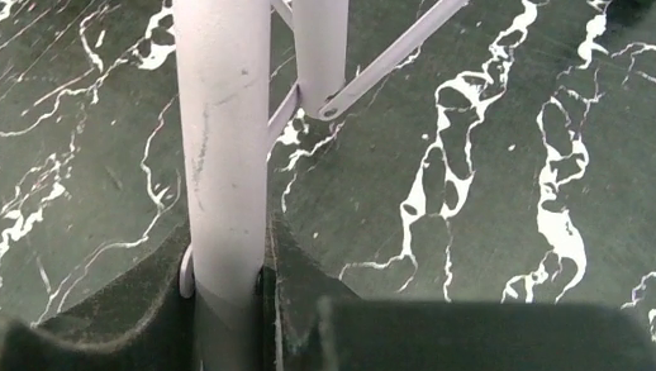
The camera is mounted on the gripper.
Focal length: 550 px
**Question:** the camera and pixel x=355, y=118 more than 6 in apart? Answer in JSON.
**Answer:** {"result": true}

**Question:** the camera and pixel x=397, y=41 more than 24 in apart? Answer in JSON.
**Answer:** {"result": false}

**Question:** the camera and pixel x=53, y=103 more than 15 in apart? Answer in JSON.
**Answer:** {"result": false}

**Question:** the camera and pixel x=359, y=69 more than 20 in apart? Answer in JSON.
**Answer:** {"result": false}

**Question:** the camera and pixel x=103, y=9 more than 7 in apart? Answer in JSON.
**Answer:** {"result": true}

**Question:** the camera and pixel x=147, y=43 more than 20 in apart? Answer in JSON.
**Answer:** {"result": false}

